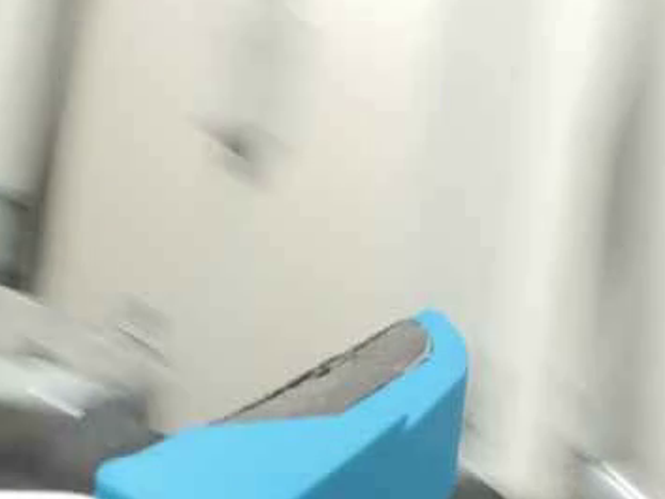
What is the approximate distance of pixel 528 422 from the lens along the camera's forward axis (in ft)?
0.972

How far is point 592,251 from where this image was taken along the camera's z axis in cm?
31.7

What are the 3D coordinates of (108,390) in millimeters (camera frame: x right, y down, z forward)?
(-102, 65, 376)

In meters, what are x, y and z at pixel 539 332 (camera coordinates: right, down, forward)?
(0.076, 0.030, 0.303)

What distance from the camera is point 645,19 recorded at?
0.372 metres

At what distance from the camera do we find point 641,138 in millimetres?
372

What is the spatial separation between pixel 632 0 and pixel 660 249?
10.9 cm

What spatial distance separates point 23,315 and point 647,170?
299 mm

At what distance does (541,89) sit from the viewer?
0.352m

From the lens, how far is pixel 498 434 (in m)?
0.316

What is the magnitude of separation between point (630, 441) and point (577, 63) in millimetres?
164

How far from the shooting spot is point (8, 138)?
1.292ft

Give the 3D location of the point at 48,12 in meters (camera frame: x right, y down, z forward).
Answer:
(-0.147, -0.123, 0.423)

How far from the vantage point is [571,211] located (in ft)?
1.023

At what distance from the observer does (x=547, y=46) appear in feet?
1.170
